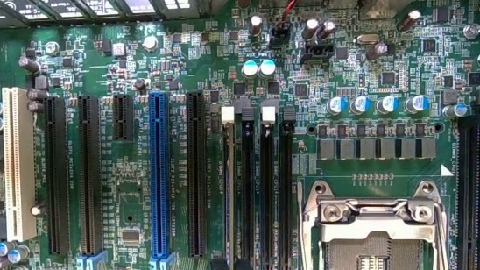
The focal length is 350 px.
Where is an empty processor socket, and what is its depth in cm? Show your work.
Location: (374, 266)
Edges: (301, 256), (437, 256)
Size in the image = 437 - 301 = 136 px
Real size ≈ 6.9 cm
Depth = focal length · real size / size in the image = 350 · 6.9 / 136 = 17.8 cm
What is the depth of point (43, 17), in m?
0.19
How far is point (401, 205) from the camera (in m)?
0.18
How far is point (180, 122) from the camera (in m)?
0.19
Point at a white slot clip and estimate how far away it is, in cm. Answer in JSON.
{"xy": [229, 115], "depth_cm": 17.4}
